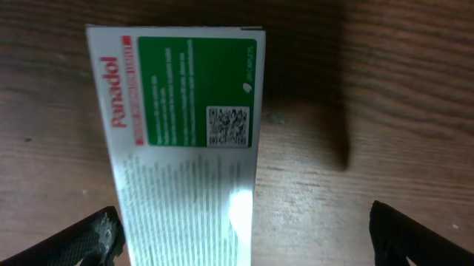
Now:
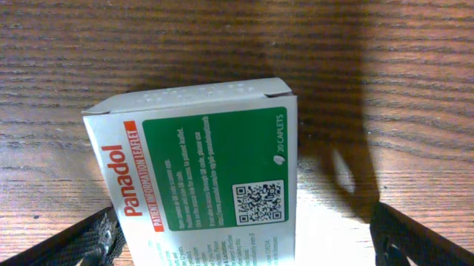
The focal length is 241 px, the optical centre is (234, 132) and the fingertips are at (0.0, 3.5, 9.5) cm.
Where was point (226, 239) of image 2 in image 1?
[196, 160]
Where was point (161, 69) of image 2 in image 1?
[159, 12]
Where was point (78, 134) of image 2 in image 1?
[79, 64]
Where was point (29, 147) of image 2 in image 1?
[31, 71]
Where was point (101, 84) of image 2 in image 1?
[104, 19]
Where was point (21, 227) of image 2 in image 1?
[10, 149]
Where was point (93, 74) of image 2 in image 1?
[99, 9]
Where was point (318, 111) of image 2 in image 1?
[301, 70]
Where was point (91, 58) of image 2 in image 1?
out of view
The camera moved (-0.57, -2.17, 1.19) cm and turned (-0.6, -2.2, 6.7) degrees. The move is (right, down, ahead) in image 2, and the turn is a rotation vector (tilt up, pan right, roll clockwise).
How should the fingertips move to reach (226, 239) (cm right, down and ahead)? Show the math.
Same point in image 1: (196, 160)
Lens distortion: small
Corrected for the turn = (196, 160) rotated by (0.6, 2.2, -6.7) degrees = (209, 161)
Parallax in y = 161 − 239 = -78 px
Pixels from centre = 161 − 132 = 29 px
Depth = (focal length × move down − pixels from centre × move ahead) ÷ parallax = (241 × (-2.17) − 29 × 1.19) ÷ (-78) = (-522.97 − 34.51) ÷ (-78) = -557.48 ÷ (-78) = 7.1 cm
Right of the camera = (x − centre x) × depth ÷ focal length = (226 − 234) × 7.1 ÷ 241 = -0.2 cm
Down from the camera = (y − centre y) × depth ÷ focal length = (239 − 132) × 7.1 ÷ 241 = 3.2 cm
Offset = (right, down, depth) − fingertips = (-0.2, 3.2, 7.1) − (0.0, 3.5, 9.5) = (-0.2, -0.3, -2.4) cm
Between the fingers? maybe
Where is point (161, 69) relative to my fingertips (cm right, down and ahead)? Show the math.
Same point in image 1: (159, 12)
Lens distortion: small
Corrected for the turn = (159, 12) rotated by (0.6, 2.2, -6.7) degrees = (155, 19)
Parallax in y = 19 − 69 = -50 px
Pixels from centre = 19 − 132 = -113 px
Depth = (focal length × move down − pixels from centre × move ahead) ÷ parallax = (241 × (-2.17) − (-113) × 1.19) ÷ (-50) = (-522.97 − (-134.47)) ÷ (-50) = -388.5 ÷ (-50) = 7.8 cm
Right of the camera = (x − centre x) × depth ÷ focal length = (161 − 234) × 7.8 ÷ 241 = -2.4 cm
Down from the camera = (y − centre y) × depth ÷ focal length = (69 − 132) × 7.8 ÷ 241 = -2.0 cm
Offset = (right, down, depth) − fingertips = (-2.4, -2.0, 7.8) − (0.0, 3.5, 9.5) = (-2.4, -5.5, -1.7) cm
Between the fingers? no
